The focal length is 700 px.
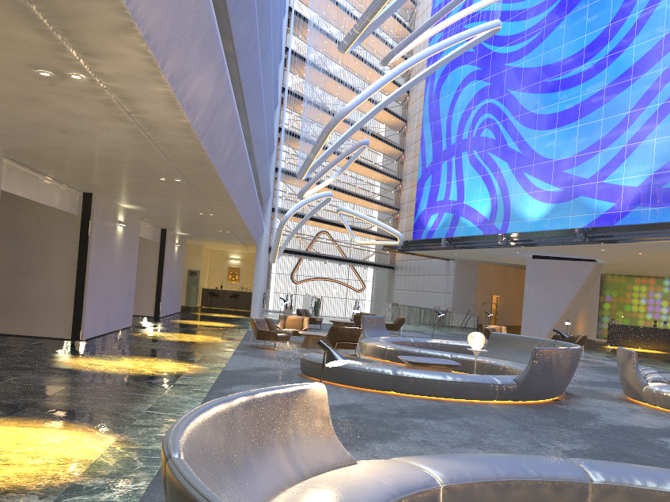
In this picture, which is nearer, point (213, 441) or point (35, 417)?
point (213, 441)

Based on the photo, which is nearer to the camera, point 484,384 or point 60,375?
point 60,375

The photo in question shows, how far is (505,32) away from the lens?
118 ft

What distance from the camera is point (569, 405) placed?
12236 millimetres

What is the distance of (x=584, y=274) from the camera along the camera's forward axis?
111ft

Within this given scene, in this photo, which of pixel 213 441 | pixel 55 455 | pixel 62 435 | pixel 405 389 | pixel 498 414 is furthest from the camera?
pixel 405 389

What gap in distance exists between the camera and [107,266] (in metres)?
17.7

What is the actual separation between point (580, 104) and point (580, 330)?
16.4 meters

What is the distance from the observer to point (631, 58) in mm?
27778

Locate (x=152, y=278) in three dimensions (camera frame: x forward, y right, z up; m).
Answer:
(26.77, -7.04, -1.07)

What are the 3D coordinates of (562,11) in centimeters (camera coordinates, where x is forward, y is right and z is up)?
(3198, 1004, 1059)

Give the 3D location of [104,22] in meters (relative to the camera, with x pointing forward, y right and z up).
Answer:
(5.01, -1.64, 1.62)

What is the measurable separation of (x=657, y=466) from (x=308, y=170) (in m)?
23.1

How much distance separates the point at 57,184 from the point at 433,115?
3077 cm

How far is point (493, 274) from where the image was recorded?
4953 cm

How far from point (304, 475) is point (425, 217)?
37459 mm

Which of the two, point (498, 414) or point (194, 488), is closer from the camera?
point (194, 488)

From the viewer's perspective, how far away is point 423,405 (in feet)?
35.3

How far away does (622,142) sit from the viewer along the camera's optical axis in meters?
27.7

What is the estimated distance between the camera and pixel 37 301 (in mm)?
15918

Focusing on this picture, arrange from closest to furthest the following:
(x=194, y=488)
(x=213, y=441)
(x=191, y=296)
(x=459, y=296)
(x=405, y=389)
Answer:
(x=194, y=488)
(x=213, y=441)
(x=405, y=389)
(x=191, y=296)
(x=459, y=296)

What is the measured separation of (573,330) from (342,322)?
2146 centimetres

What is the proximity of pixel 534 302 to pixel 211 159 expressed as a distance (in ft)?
88.6
